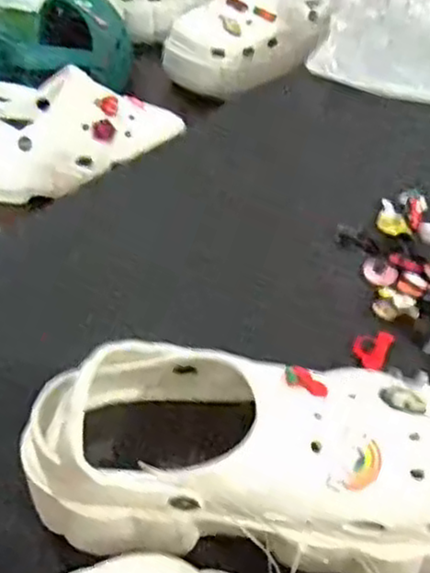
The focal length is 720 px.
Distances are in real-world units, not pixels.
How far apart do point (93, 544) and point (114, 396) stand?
0.290 feet

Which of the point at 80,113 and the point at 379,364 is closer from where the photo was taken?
the point at 379,364

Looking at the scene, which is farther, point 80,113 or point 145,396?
point 80,113

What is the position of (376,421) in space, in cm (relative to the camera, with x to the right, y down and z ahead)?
(8.7, 7.3, 38.6)

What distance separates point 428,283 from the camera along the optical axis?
0.564 meters

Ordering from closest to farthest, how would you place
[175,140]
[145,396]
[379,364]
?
[145,396], [379,364], [175,140]

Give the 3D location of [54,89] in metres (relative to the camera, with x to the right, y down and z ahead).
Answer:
(-0.171, -0.209, 0.785)

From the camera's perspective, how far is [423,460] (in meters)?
0.369

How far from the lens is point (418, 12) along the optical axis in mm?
833

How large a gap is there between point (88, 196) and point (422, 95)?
0.356 meters

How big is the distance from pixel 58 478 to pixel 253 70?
69.8 centimetres

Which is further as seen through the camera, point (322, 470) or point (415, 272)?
point (415, 272)

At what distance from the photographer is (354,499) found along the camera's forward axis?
35.4cm

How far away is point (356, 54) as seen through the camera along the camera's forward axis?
0.784m

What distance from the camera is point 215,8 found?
0.943 m

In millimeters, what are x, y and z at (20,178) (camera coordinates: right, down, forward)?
(-206, -113, 769)

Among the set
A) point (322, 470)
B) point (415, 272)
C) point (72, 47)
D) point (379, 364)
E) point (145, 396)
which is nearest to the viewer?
point (322, 470)

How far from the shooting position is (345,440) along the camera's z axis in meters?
0.368

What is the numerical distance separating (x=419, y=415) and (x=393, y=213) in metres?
0.272

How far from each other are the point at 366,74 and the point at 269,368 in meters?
0.470

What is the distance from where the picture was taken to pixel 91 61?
91.1 cm

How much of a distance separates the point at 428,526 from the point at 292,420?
8.7 centimetres

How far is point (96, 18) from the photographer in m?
0.916
